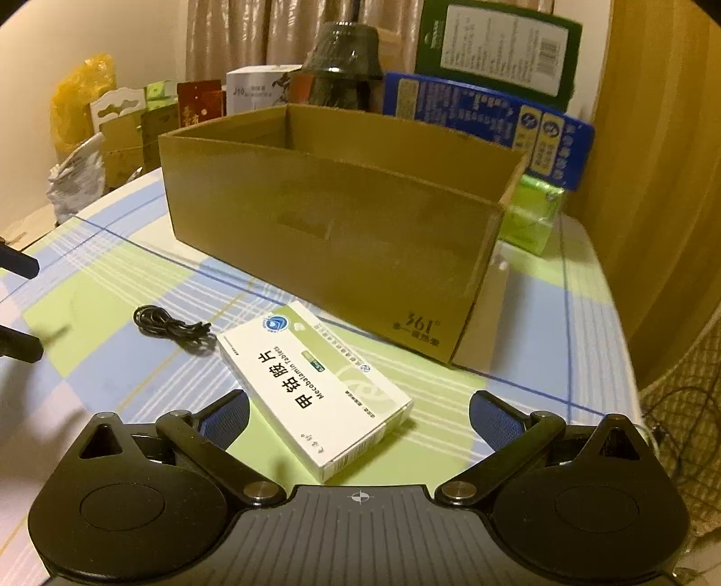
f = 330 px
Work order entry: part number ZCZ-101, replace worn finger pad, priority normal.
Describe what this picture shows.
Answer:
A black gripper reaches over a table with a checked cloth, where a white and green box of tablets and a coiled black cable lie in front of a large open cardboard box, with more boxes and a curtain behind.
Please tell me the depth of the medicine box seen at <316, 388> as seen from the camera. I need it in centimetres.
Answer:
Roughly 19.5 centimetres.
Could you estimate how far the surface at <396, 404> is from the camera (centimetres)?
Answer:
Roughly 19.1 centimetres.
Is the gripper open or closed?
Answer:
The gripper is open.
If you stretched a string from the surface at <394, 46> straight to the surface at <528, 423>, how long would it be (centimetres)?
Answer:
Roughly 53.6 centimetres.
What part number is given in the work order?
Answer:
The part number is ZCZ-101.
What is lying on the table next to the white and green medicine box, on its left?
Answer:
A small bundle of black cable is lying to the left of the medicine box.
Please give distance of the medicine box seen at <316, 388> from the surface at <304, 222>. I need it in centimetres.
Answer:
Roughly 11.8 centimetres.
